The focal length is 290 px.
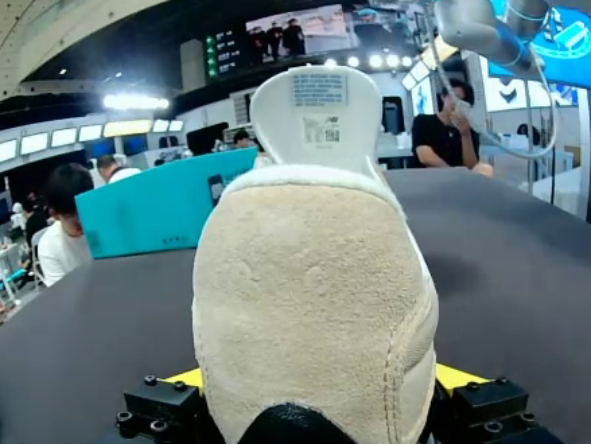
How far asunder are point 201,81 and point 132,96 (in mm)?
1610

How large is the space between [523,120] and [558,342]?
14.497 ft

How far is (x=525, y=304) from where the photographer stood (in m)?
0.161

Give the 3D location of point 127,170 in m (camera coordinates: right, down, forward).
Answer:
(-1.202, -0.397, 1.759)

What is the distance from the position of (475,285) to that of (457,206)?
0.911ft

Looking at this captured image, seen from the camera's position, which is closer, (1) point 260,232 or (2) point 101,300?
(1) point 260,232

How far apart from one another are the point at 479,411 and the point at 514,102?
469.8 cm

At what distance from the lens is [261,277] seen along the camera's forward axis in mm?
63

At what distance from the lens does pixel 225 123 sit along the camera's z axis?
19.422 feet

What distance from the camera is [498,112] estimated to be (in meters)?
3.545

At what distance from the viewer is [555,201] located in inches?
48.65

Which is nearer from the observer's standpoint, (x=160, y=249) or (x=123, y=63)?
(x=160, y=249)

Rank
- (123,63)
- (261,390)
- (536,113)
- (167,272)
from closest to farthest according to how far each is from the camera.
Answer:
(261,390) < (167,272) < (536,113) < (123,63)

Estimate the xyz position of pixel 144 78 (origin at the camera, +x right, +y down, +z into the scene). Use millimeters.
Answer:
(-3472, -3316, 5227)

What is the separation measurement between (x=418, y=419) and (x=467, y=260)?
0.241 metres

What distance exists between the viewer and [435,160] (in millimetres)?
1454

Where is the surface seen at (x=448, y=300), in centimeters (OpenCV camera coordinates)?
(12.1, 6.0, 19.5)

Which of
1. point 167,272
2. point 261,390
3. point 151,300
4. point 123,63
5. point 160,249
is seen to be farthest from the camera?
point 123,63

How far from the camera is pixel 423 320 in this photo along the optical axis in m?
0.062

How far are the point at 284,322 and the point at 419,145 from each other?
5.568 feet

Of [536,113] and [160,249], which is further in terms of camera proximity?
[536,113]

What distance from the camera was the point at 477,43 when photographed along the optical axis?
0.303 meters

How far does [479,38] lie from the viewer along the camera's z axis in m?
0.292
